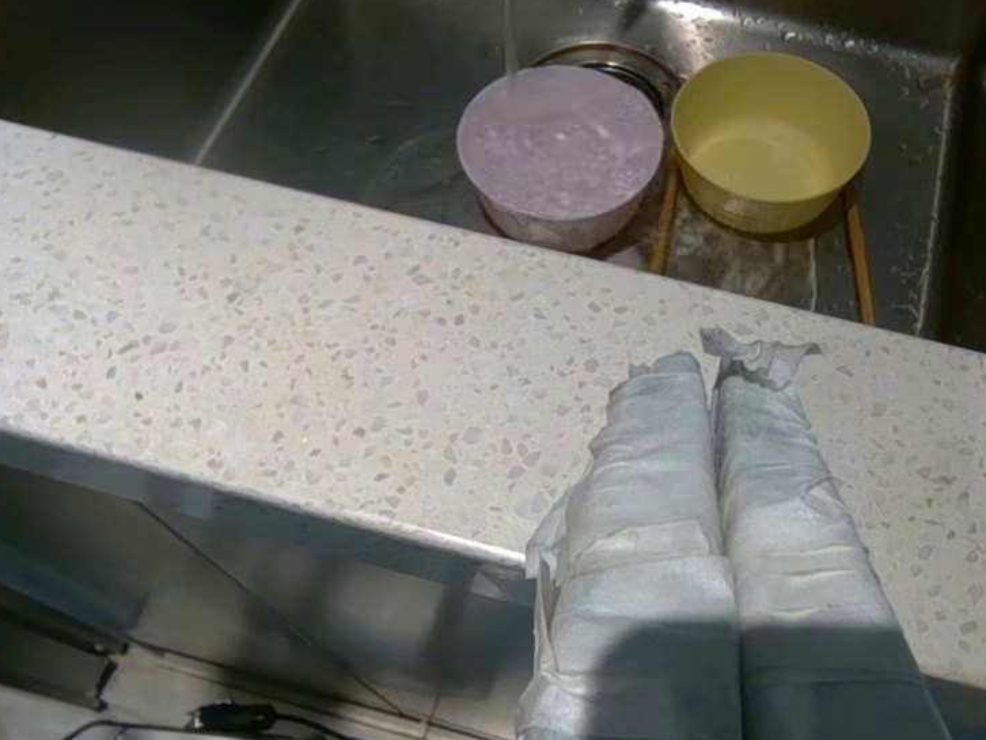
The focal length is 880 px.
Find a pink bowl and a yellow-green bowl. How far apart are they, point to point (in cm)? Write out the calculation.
Pink bowl: at (558, 148), depth ≈ 51.9 cm
Yellow-green bowl: at (769, 133), depth ≈ 56.5 cm
Gap in the image plane ≈ 13.6 cm
Depth gap = 56.5 − 51.9 = 4.6 cm
Straight-line distance = √(gap in the image plane² + depth gap²) = √(13.6² + 4.6²) = 14.4 cm
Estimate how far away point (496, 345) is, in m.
0.253
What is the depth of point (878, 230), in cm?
54.3
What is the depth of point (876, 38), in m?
0.599
